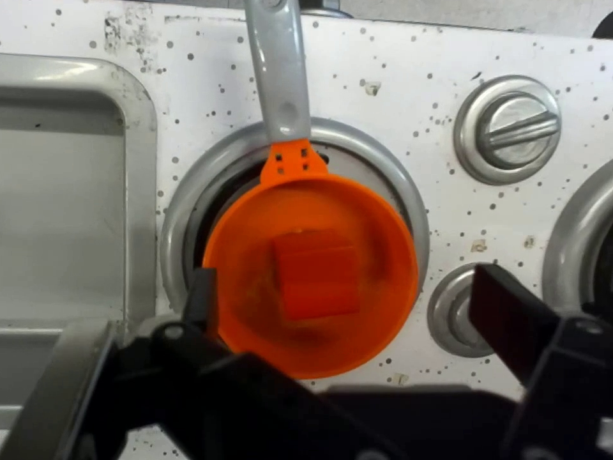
Who is nearer to the camera, the surface at (x=389, y=349) or the orange block at (x=317, y=276)?
the orange block at (x=317, y=276)
Distance between the orange pan at (x=331, y=351) and the surface at (x=389, y=349) please
65 millimetres
Depth estimate for the orange pan at (x=331, y=351), please.
208 millimetres
The surface at (x=445, y=340) is less than 500 millimetres from camera, true? (Y/N)
Y
Looking at this photo, what's the depth of the surface at (x=446, y=63)?
235 millimetres
From the camera, how far is the surface at (x=208, y=113)?
221 millimetres
quick check: the surface at (x=170, y=208) or the surface at (x=32, y=425) closer to cam?
the surface at (x=32, y=425)
